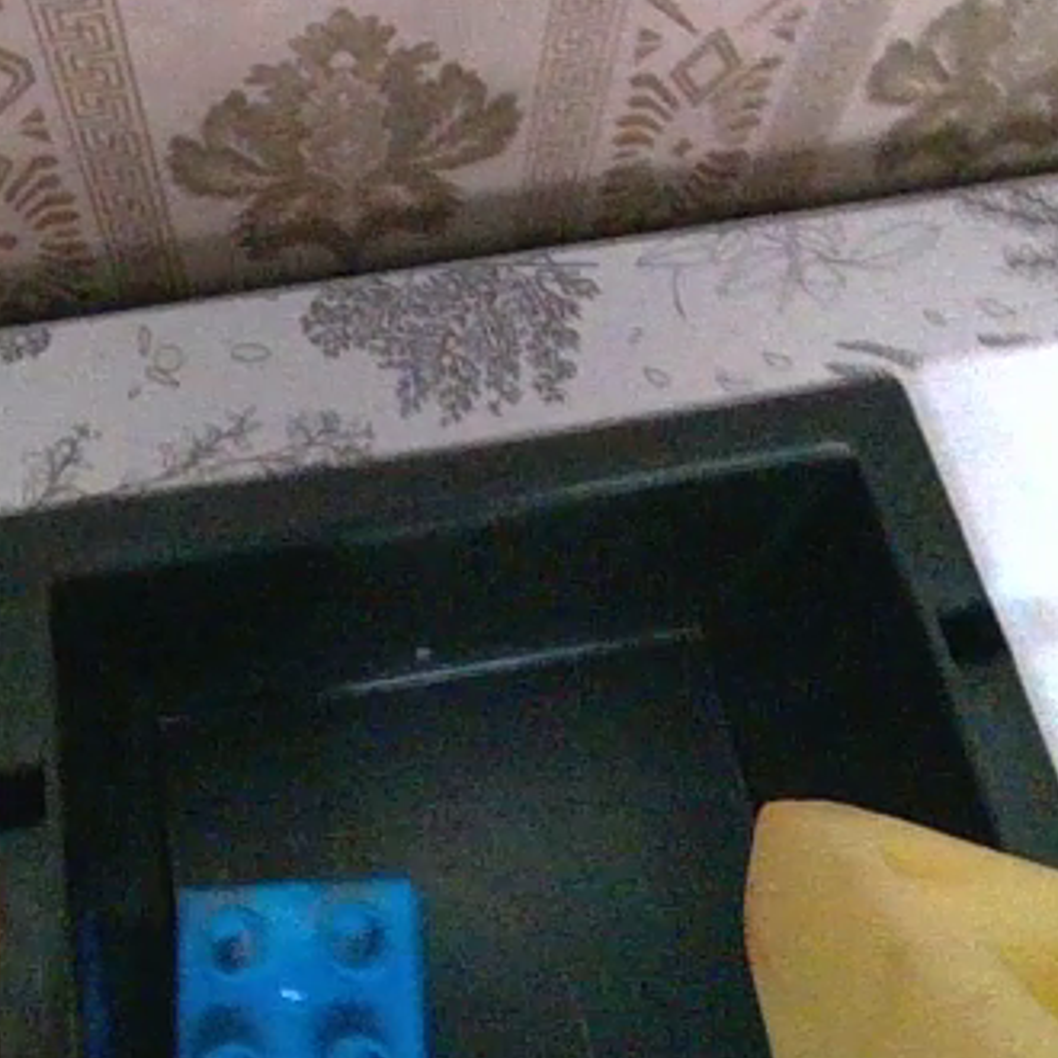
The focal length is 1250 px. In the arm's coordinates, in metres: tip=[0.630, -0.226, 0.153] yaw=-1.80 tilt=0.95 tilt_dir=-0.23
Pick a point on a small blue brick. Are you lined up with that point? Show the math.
Small blue brick: at (302, 1011)
Going straight down, the gripper lands at: (363, 968)
Offset right in the picture ≈ -0.008 m
Offset up in the picture ≈ -0.005 m
Picture right, in the arm's axes = (cos(yaw), sin(yaw)) = (cos(-1.80), sin(-1.80)) = (-0.227, -0.974)
Picture up, in the arm's axes = (-sin(yaw), cos(yaw)) = (0.974, -0.227)
Move = offset right × picture right + offset up × picture up = -0.008 × (-0.227, -0.974) + (-0.005) × (0.974, -0.227) = (-0.003, 0.009) m
Goal = tip + move = (0.630, -0.226) + (-0.003, 0.009) = (0.627, -0.217) m
Distance to move = √((-0.003)² + 0.009²) = 0.009 m
Lined up (within 0.02 m)? 0.009 < 0.02, so yes
